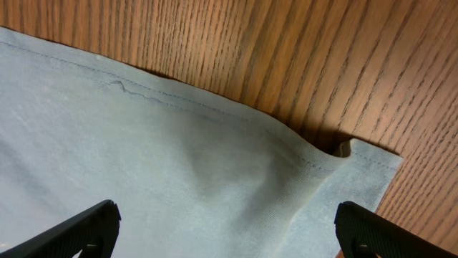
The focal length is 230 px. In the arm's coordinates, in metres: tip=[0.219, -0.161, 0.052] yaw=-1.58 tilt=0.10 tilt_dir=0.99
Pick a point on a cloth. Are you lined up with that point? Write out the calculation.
Cloth: at (226, 190)
Spot straight below the gripper: (235, 147)
Offset right in the image ≈ -0.006 m
Offset up in the image ≈ -0.034 m
Image right, in the arm's axes = (cos(yaw), sin(yaw)) = (cos(-1.58), sin(-1.58)) = (-0.009, -1.000)
Image up, in the arm's axes = (-sin(yaw), cos(yaw)) = (1.000, -0.009)
Move = offset right × image right + offset up × image up = -0.006 × (-0.009, -1.000) + (-0.034) × (1.000, -0.009) = (-0.034, 0.006) m
Target = tip + move = (0.219, -0.161) + (-0.034, 0.006) = (0.185, -0.155) m
Length of the move = √((-0.034)² + 0.006²) = 0.035 m
Lined up (within 0.02 m)? 0.035 ≥ 0.02, so no
